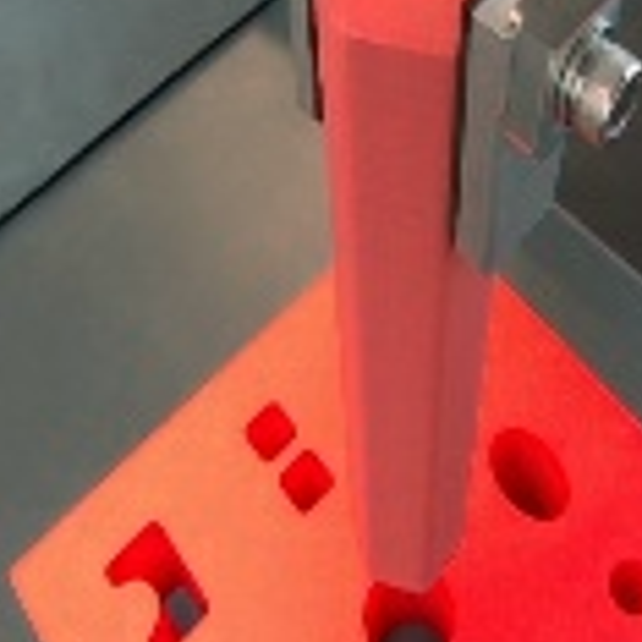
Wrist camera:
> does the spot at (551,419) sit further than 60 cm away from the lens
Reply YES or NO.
NO
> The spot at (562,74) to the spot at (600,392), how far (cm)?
28
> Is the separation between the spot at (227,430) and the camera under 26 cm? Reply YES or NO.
NO
